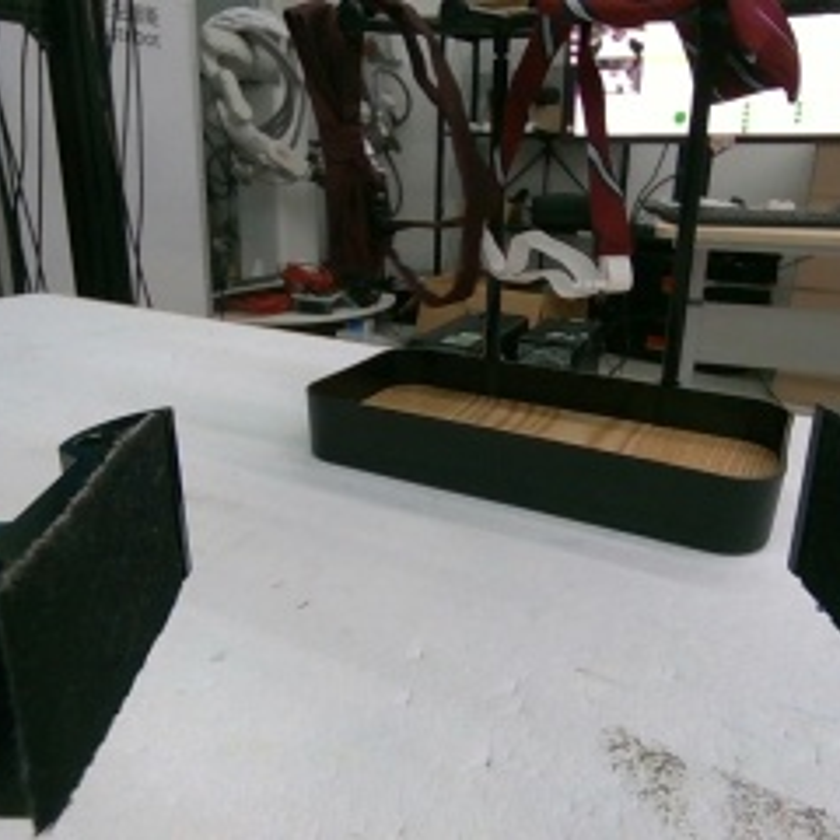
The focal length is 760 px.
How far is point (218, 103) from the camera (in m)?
2.64
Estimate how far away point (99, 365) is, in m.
0.48
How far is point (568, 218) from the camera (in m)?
2.87
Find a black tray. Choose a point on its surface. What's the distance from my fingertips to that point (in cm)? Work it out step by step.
Where the fingertips would meet: pixel (470, 462), depth: about 11.2 cm
Black tray: pixel (701, 509), depth: about 26.5 cm
Forward = object depth - fingertip depth = 26.5 - 11.2 = 15.3 cm
Right of the fingertips: about 9.3 cm
Down from the fingertips: about 2.5 cm
Distance = sqrt(forward^2 + right^2 + down^2) = sqrt(15.3^2 + 9.3^2 + 2.5^2) = 18.1 cm
